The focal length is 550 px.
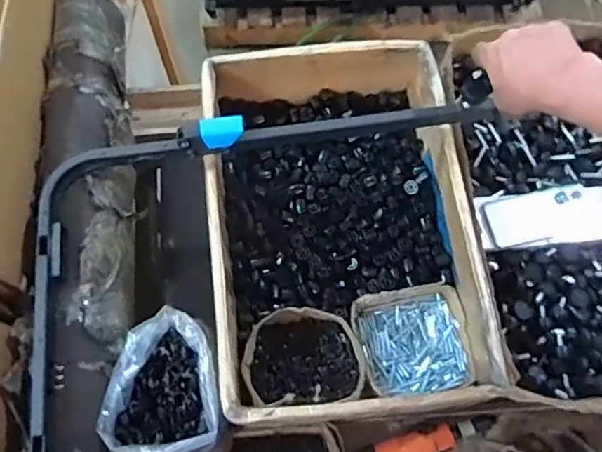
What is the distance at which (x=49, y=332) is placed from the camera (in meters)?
0.66

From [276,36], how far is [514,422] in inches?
54.36

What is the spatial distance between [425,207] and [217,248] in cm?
34.1

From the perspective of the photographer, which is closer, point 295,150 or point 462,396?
point 462,396

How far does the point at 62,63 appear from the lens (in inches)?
31.84

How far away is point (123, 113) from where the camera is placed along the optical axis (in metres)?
0.81

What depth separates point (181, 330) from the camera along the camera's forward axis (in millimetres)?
710

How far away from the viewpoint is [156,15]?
1381 millimetres

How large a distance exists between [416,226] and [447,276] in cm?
9.2

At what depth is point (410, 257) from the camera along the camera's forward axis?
0.84 meters

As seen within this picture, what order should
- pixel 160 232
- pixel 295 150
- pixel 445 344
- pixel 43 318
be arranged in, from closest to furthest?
1. pixel 43 318
2. pixel 445 344
3. pixel 295 150
4. pixel 160 232

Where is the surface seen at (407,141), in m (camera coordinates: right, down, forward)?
(0.178, -0.141, 0.928)

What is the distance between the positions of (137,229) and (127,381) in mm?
339

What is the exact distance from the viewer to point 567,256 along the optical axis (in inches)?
33.05

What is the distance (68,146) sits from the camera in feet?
2.48

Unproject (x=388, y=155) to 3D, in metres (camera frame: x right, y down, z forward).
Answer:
(0.144, -0.116, 0.918)

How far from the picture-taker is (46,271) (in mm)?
673

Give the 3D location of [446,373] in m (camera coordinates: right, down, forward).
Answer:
(0.204, 0.206, 0.783)

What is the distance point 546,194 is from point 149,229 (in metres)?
0.66

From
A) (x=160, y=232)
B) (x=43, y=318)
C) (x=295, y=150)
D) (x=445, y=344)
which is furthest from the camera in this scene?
(x=160, y=232)

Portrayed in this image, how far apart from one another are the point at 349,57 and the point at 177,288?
51.8cm

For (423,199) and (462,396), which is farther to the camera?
(423,199)

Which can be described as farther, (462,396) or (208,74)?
(208,74)
